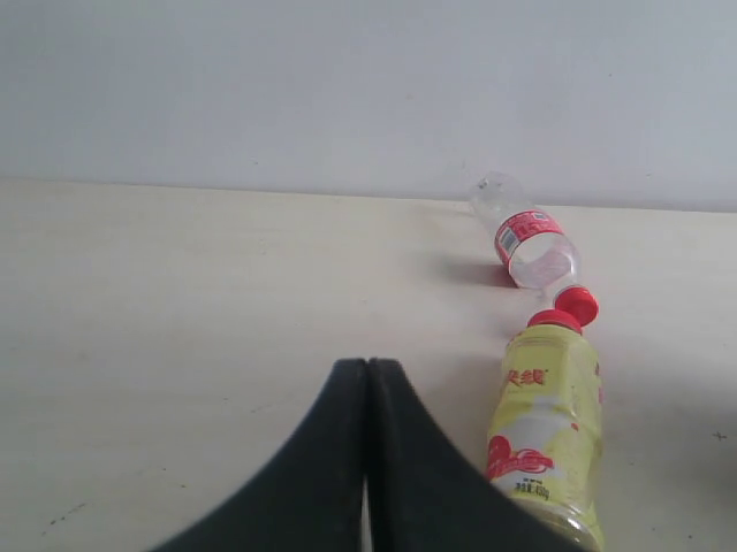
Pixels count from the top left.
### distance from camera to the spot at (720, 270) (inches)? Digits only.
24

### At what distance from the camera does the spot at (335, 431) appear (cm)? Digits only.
9

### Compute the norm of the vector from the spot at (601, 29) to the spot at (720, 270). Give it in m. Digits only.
0.29

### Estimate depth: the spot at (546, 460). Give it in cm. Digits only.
29

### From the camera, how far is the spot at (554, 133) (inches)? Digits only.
27

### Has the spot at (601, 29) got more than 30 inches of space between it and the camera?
Nope

